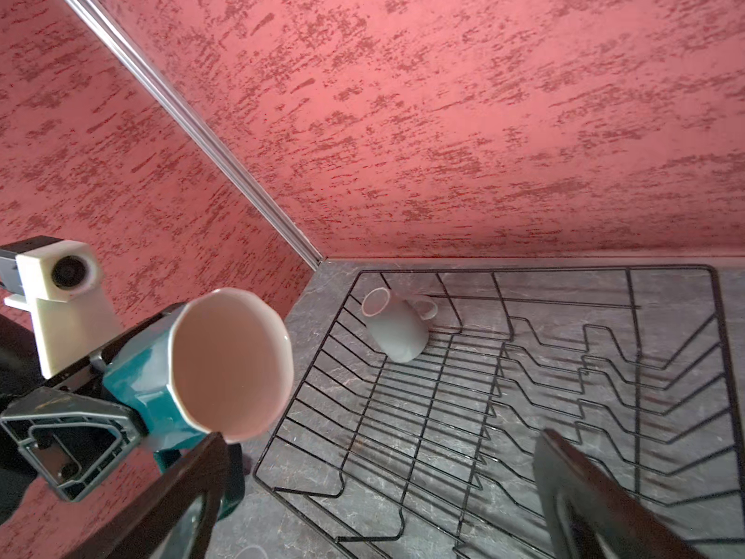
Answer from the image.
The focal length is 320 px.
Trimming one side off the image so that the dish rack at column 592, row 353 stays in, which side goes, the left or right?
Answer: left
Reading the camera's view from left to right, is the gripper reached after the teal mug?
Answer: yes
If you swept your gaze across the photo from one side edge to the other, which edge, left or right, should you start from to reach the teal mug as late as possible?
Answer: right
